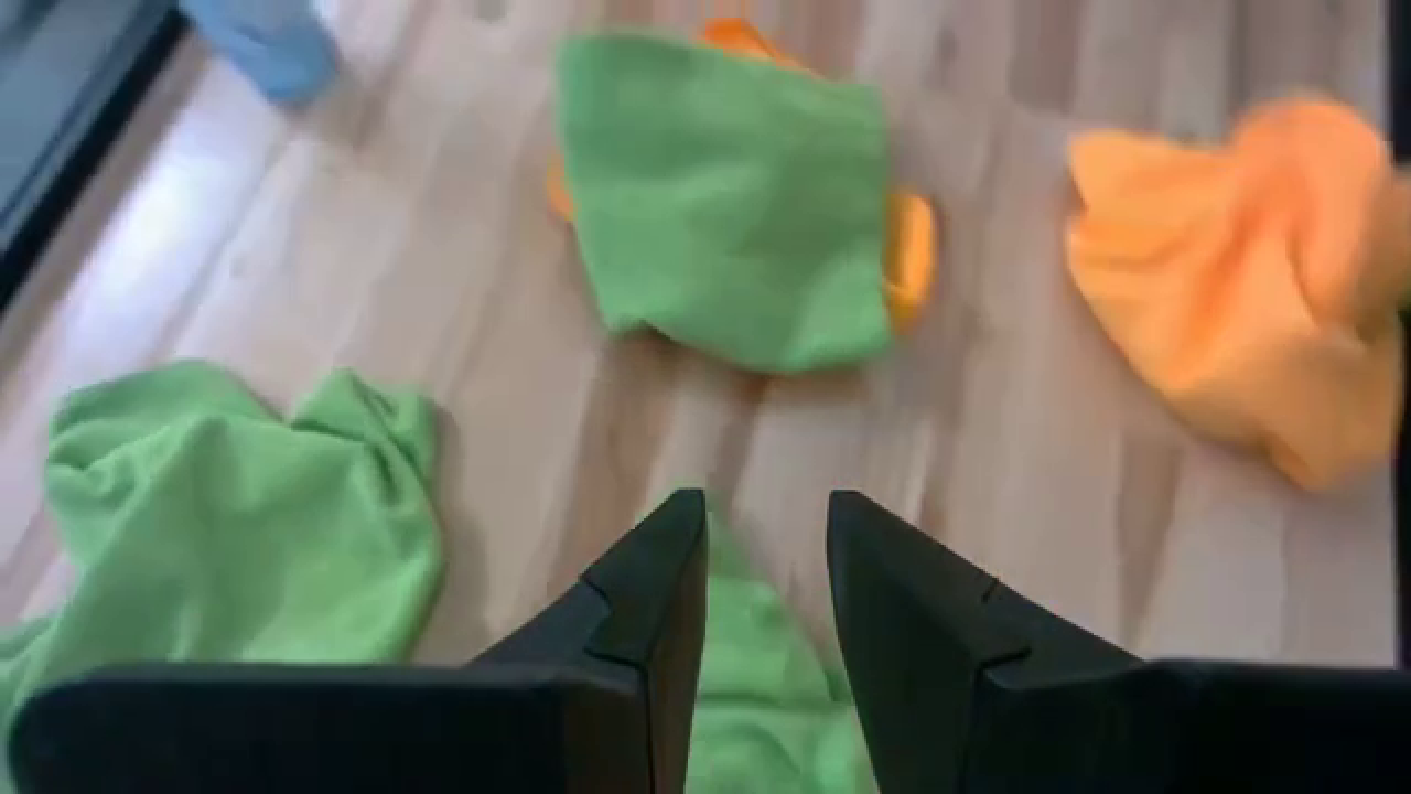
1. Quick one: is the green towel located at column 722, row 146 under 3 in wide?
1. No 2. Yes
1.
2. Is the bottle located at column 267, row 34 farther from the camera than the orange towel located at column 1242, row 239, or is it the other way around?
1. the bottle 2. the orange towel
1.
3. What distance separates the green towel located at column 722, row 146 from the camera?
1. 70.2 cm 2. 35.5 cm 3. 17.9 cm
2.
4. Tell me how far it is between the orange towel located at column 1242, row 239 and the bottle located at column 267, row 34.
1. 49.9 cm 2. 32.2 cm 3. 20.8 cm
1.
